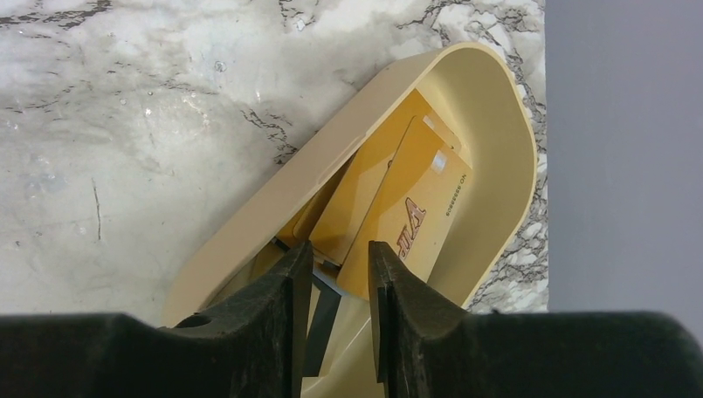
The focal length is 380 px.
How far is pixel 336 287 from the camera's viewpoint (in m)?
0.169

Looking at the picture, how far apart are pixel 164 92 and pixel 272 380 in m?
0.109

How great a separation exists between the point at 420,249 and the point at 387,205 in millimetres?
31

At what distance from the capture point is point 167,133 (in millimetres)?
138

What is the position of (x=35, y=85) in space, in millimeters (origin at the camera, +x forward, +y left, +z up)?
(116, 96, 34)

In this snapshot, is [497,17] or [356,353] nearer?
[356,353]

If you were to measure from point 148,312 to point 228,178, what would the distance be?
5.8 centimetres

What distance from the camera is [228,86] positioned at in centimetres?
14.7

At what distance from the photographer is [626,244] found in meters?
0.286

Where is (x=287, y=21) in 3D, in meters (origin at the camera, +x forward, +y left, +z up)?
(0.157, 0.026, 0.073)

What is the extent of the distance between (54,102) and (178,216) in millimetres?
52

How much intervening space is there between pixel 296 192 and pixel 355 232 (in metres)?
0.041

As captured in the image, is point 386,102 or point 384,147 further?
point 384,147

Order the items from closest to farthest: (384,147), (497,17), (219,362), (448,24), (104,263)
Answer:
(219,362) < (104,263) < (384,147) < (448,24) < (497,17)

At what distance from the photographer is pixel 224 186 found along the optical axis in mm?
152

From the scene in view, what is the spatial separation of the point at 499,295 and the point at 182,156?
23.1cm

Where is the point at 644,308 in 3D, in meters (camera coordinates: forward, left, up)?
(0.293, -0.234, -0.087)

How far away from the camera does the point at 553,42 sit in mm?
270

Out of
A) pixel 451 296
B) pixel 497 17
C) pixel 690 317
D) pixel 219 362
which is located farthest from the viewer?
pixel 690 317

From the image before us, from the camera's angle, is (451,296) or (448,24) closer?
(451,296)

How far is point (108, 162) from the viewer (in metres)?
0.129

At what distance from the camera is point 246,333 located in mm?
61

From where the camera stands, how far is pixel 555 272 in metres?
0.321
